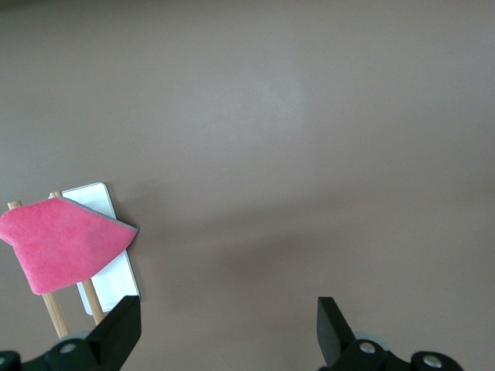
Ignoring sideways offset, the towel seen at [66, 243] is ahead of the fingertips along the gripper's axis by 27.6 centimeters.
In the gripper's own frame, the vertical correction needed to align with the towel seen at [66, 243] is 4.4 centimeters down.
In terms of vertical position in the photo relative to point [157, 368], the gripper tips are further up.
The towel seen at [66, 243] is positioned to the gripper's left.
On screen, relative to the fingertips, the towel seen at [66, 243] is higher.
